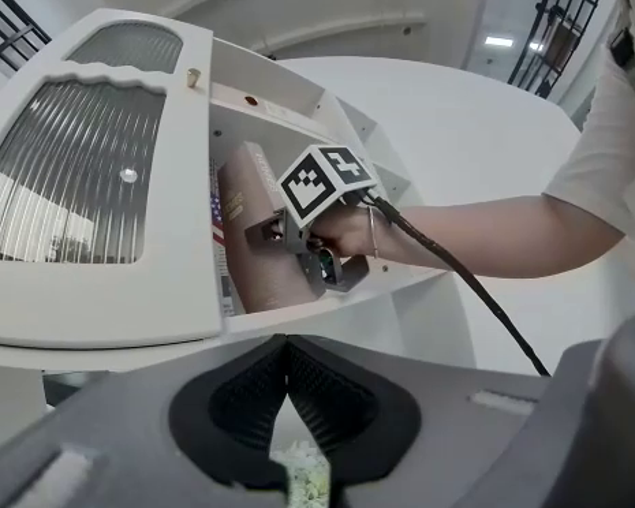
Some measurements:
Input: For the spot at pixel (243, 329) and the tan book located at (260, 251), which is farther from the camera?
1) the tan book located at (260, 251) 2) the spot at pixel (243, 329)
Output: 1) the tan book located at (260, 251)
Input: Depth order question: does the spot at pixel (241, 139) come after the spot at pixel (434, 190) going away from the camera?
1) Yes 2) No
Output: 2) No
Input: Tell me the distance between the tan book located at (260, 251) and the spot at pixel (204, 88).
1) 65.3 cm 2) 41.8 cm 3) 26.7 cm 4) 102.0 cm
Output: 3) 26.7 cm
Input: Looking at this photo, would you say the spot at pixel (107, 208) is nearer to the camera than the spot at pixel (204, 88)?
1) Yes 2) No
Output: 1) Yes
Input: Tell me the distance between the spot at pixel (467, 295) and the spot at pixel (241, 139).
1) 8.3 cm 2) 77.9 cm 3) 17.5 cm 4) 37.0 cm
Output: 2) 77.9 cm
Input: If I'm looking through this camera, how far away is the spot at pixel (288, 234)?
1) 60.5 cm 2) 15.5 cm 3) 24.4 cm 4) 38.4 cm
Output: 3) 24.4 cm
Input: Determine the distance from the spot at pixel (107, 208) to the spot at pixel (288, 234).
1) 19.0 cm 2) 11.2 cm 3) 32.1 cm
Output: 1) 19.0 cm
